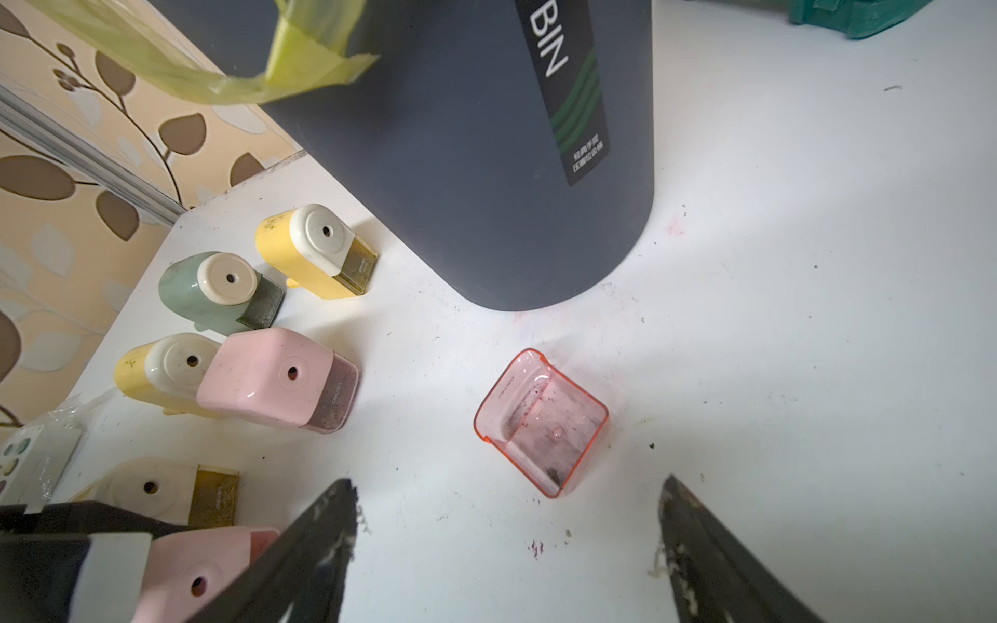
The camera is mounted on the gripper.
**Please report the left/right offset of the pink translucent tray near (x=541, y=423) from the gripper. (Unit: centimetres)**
right 2.0cm

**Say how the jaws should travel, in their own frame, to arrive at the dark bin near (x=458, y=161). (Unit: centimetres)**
left 2.2cm, up 7.3cm, forward 9.5cm

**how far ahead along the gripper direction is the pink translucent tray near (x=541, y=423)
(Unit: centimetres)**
~9.8cm

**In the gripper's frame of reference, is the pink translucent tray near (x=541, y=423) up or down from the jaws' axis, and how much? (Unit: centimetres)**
down 6.8cm

